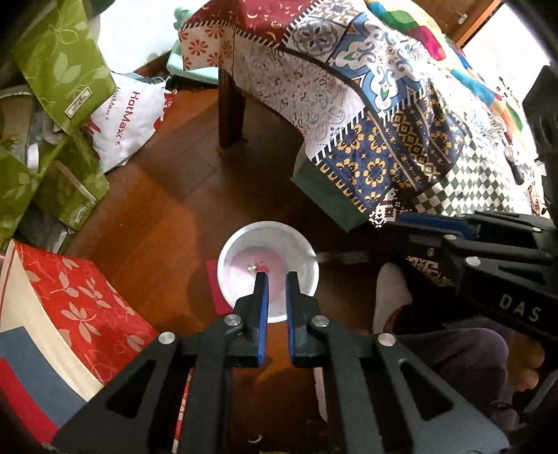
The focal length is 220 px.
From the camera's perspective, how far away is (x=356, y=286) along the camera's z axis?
0.612 meters

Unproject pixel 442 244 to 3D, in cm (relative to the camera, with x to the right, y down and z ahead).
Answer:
(8.1, 1.0, 8.4)

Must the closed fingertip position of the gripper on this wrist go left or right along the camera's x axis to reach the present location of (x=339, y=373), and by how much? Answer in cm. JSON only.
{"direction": "right", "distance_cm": 1.8}

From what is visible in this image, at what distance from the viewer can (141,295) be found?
18.60 inches

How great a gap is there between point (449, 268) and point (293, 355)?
78mm

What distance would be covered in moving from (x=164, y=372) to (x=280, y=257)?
0.486 meters

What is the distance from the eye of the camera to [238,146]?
644 millimetres

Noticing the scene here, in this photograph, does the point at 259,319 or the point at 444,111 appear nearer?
the point at 259,319

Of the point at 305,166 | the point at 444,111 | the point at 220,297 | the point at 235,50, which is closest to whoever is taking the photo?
the point at 444,111

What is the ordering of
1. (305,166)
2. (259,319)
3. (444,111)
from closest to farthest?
1. (259,319)
2. (444,111)
3. (305,166)

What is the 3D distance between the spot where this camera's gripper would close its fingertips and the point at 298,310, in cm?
4.5

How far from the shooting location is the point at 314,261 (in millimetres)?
397

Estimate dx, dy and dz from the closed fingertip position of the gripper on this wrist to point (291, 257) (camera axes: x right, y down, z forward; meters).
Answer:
(0.028, 0.038, 0.348)

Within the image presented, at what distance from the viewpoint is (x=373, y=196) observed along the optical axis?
29.4cm

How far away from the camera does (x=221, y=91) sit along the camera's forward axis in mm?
407

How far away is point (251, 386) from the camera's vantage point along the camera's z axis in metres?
0.474

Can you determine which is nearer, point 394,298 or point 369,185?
point 369,185

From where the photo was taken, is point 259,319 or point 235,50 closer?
point 259,319

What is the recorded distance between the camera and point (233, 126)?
53.7 cm

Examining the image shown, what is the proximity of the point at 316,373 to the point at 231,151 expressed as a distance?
2.251 feet

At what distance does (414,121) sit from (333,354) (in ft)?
0.967

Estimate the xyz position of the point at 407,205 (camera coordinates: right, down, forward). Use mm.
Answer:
(200, -29, 290)

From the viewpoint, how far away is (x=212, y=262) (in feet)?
1.775

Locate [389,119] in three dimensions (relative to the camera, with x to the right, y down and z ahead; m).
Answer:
(0.147, -0.139, 0.233)

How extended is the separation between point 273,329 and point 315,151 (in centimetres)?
47.2

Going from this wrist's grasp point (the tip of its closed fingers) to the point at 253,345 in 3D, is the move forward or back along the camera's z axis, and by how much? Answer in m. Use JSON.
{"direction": "back", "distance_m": 0.061}

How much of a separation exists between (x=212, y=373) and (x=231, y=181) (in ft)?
1.963
